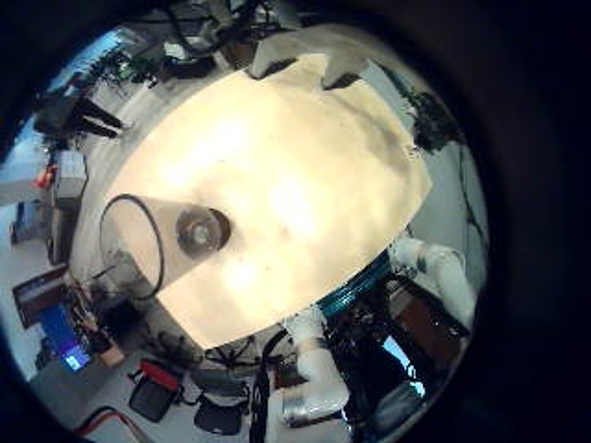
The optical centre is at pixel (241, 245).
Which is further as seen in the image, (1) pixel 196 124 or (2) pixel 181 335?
(2) pixel 181 335

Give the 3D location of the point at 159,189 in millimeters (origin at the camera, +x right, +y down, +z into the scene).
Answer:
(-247, -171, 365)

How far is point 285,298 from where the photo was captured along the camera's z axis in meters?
0.369

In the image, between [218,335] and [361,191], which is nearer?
[361,191]

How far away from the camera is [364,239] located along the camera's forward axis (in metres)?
0.304

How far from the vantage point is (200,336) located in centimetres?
44.3

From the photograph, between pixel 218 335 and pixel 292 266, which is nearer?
pixel 292 266

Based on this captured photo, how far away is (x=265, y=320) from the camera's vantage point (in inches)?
15.39

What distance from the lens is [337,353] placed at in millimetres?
531

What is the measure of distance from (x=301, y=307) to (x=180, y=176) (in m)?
0.521

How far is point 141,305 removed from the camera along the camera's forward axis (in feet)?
4.592

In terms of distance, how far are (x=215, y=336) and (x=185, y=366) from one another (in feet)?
5.867

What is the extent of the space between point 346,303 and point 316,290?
19.8 centimetres

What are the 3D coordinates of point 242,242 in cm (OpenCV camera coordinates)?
(0.5, -0.7, 35.8)

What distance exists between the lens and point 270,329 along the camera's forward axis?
4.048ft

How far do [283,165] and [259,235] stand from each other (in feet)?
0.624

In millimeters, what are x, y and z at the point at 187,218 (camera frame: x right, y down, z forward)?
(-70, -35, 172)

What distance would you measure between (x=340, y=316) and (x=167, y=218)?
2.102ft

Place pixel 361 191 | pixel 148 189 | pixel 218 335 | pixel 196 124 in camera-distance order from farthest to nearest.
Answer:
1. pixel 218 335
2. pixel 148 189
3. pixel 196 124
4. pixel 361 191

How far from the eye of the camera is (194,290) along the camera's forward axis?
40.7cm

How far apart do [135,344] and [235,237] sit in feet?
8.153

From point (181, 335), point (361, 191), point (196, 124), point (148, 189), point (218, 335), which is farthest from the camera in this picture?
point (181, 335)

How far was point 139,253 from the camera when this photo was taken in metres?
0.172
